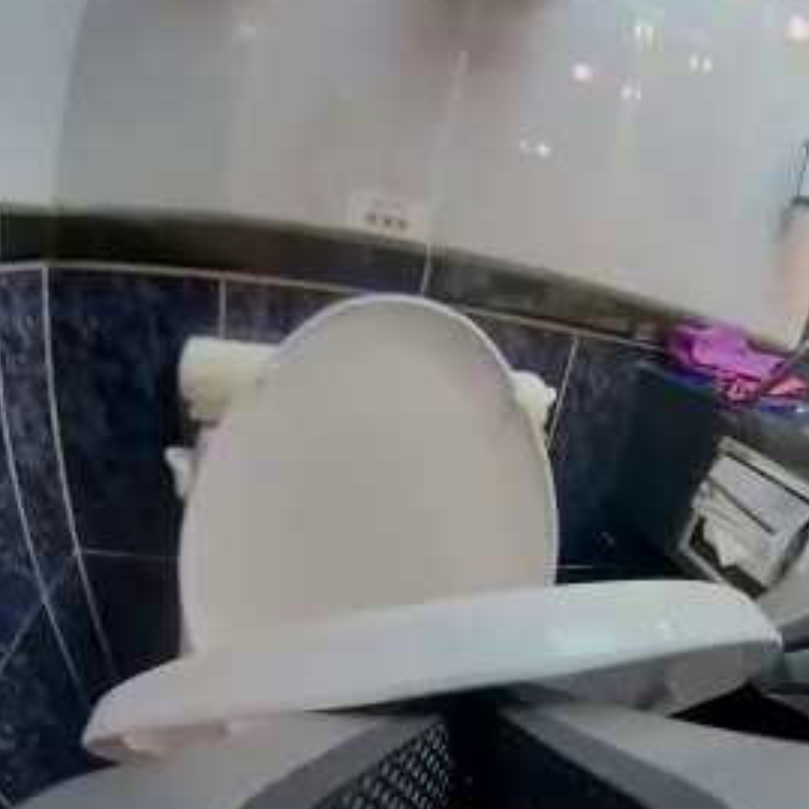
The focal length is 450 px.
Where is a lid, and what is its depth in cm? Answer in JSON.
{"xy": [383, 467], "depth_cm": 39.9}
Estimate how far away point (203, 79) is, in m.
0.378
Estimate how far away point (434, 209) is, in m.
0.507
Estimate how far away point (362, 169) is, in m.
0.468
